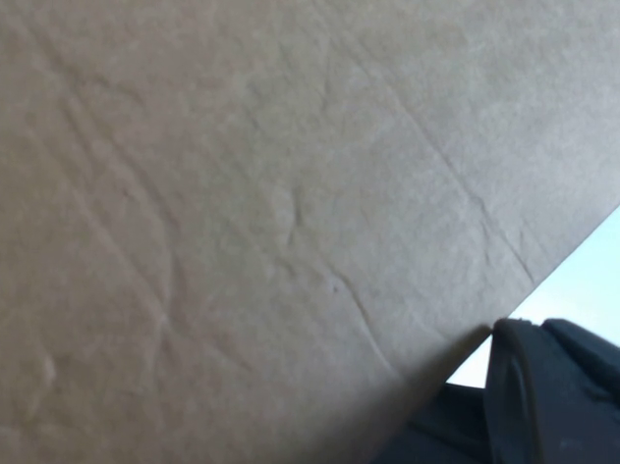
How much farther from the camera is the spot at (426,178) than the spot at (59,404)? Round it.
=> 1 inch
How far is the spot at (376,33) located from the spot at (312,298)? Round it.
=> 2 inches
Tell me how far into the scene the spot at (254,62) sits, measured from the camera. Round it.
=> 3 inches
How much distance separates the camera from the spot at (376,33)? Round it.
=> 4 inches
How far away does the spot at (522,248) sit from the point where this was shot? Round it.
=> 4 inches
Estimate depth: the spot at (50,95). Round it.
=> 3 inches
